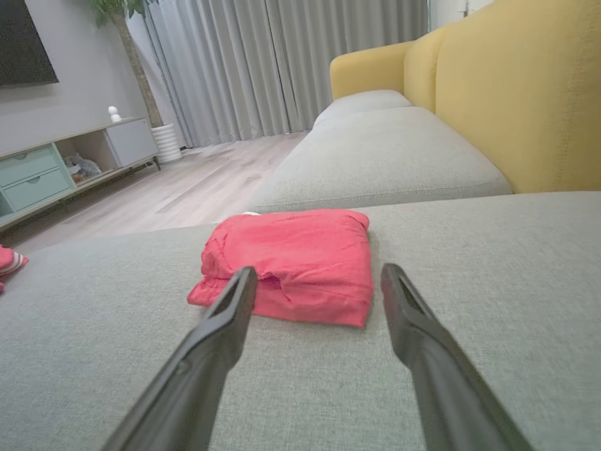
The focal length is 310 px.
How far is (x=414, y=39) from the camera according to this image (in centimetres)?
313.6

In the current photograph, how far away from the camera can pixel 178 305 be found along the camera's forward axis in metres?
0.30

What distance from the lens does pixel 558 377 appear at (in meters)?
0.17

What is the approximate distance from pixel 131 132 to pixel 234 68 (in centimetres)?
144.7

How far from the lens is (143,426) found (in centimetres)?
5.9

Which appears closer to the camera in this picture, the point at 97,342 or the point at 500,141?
the point at 97,342

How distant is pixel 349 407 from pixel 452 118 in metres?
1.17

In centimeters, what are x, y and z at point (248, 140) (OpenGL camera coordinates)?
(-60.9, 99.8, -378.7)

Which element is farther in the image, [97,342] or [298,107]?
[298,107]

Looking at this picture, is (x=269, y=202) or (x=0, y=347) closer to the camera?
(x=0, y=347)

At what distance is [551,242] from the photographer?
0.28 metres

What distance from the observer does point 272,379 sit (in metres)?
0.21

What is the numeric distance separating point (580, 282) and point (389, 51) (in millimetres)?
2726

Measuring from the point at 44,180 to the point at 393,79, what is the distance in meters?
2.58

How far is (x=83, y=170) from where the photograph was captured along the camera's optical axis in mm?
2472

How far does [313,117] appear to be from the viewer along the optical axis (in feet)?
11.86

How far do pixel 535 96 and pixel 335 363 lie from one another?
598 mm

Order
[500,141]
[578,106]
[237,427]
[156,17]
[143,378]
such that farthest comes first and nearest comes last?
[156,17]
[500,141]
[578,106]
[143,378]
[237,427]

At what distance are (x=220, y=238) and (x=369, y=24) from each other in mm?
3580

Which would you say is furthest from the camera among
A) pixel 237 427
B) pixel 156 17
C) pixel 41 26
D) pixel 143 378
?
pixel 156 17

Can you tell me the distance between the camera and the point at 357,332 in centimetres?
22.5

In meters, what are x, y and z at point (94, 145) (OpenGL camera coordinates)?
(-1.642, 0.637, -2.560)

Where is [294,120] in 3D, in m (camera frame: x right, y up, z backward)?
(-0.066, 1.204, -3.681)
